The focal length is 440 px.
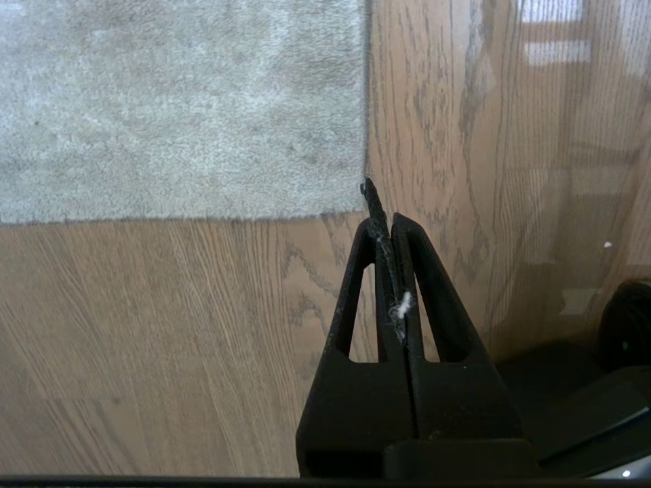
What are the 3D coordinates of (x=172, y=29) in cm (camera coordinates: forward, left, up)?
(41.9, 14.1, 19.9)

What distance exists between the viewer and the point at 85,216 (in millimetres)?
517

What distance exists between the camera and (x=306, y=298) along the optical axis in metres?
0.56

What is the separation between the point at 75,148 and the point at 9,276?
0.708ft

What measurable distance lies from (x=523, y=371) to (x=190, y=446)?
0.51 meters

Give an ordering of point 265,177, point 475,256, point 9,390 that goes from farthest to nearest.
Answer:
1. point 9,390
2. point 475,256
3. point 265,177

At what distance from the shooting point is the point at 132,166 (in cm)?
48.3

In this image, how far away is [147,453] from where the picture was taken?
2.304ft

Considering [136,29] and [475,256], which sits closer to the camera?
[136,29]

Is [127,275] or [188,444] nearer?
[127,275]

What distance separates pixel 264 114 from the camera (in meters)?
0.44

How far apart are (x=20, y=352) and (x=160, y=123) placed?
409 millimetres

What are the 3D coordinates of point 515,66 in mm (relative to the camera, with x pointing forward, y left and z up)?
(422, -186, 173)

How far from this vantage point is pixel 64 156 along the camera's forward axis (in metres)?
0.49

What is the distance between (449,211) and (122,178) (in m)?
0.36

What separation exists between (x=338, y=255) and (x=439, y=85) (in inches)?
8.59

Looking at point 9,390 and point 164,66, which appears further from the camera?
point 9,390

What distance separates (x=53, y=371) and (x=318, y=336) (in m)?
0.38

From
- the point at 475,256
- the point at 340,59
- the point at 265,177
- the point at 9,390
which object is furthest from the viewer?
the point at 9,390

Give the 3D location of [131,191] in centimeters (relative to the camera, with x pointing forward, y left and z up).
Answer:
(49.6, 21.1, 5.7)

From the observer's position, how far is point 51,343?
0.62m

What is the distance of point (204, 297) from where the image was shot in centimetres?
56.7

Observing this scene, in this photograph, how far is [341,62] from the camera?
1.375ft
